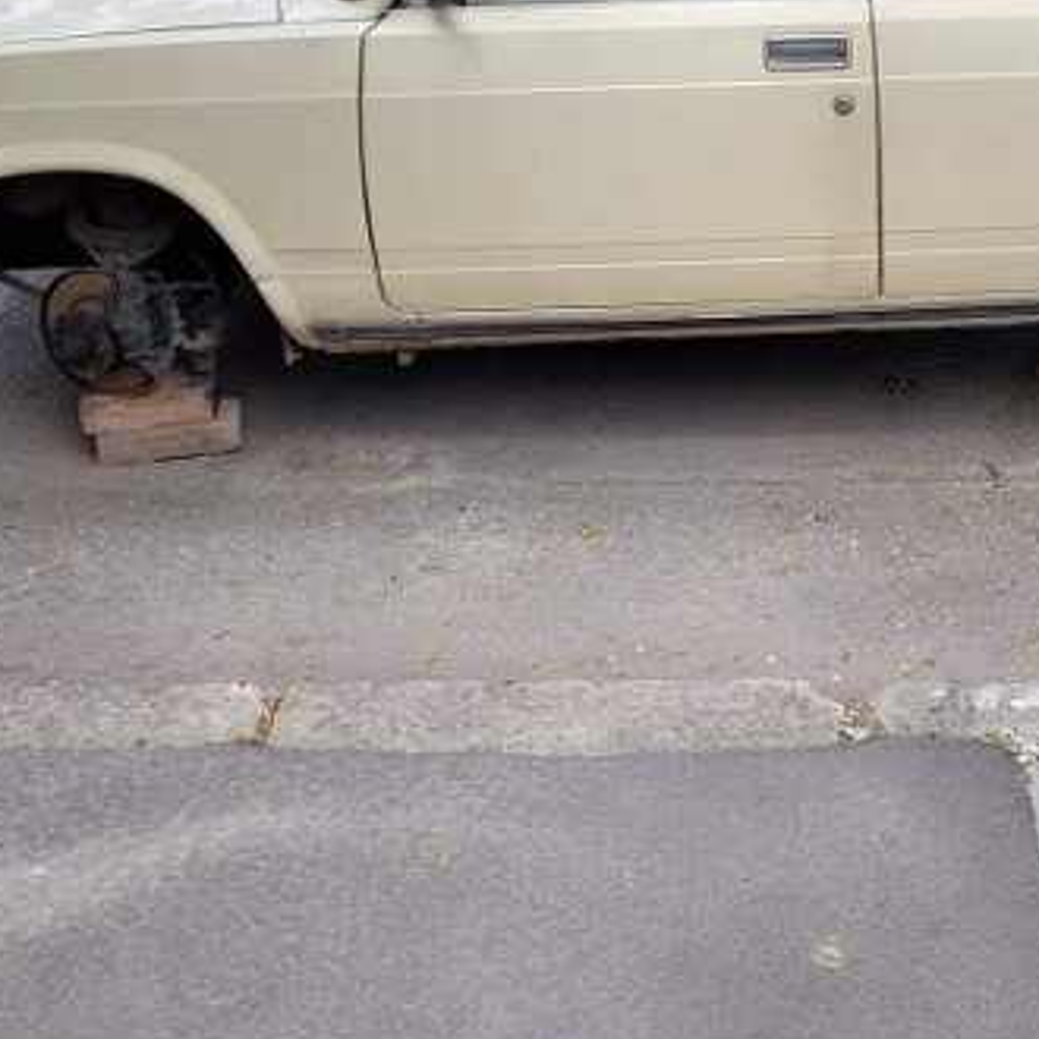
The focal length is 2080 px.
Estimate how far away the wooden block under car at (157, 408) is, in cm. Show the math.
Edge pixels: (77, 413), (219, 396)
Real size ≈ 33.6 cm
Apparent size = √((219 - 77)² + (413 - 396)²) = 143 px
Distance = focal length · real size / apparent size = 2080 · 33.6 / 143 = 488.7 cm
